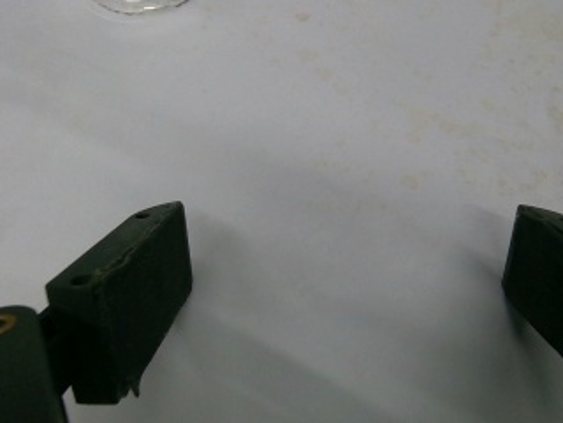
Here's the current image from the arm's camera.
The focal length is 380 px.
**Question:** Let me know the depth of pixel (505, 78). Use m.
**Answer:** Approximately 0.129 m.

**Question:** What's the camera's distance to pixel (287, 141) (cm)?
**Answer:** 12.3 cm or so.

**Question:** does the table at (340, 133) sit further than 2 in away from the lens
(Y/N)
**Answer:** Y

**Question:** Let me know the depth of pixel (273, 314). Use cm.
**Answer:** 9.9 cm, roughly.

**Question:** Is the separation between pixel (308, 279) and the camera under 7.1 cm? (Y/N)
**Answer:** N

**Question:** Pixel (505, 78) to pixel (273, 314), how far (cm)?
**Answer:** approx 11.5 cm

